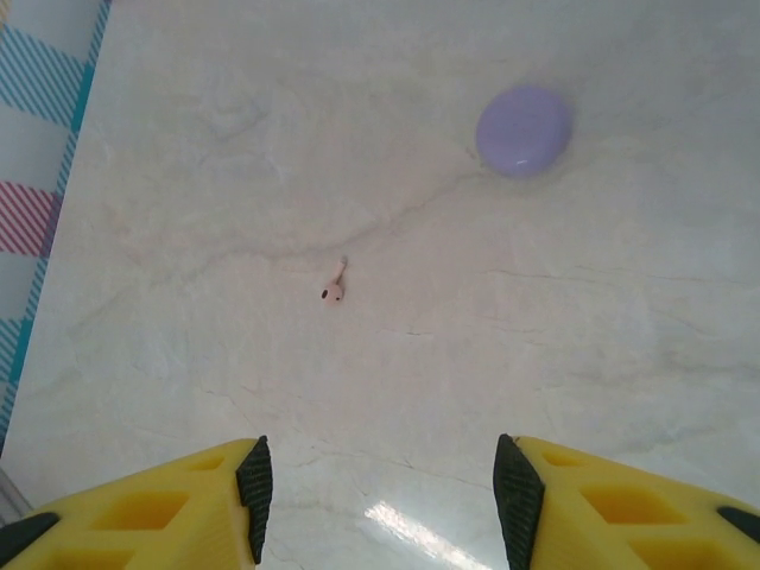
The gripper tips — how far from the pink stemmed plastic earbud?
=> about 23.4 cm
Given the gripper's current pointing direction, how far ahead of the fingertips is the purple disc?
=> about 19.5 cm
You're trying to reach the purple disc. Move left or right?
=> right
